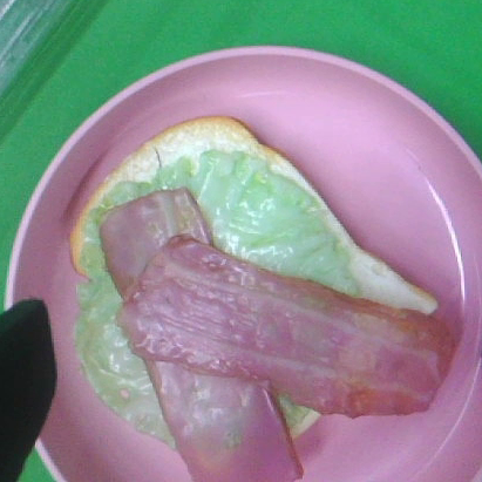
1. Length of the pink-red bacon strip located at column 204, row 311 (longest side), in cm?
Approximately 12.6cm.
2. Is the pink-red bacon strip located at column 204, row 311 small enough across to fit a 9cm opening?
yes
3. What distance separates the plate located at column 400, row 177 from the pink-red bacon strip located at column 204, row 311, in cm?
My estimate is 10.1cm.
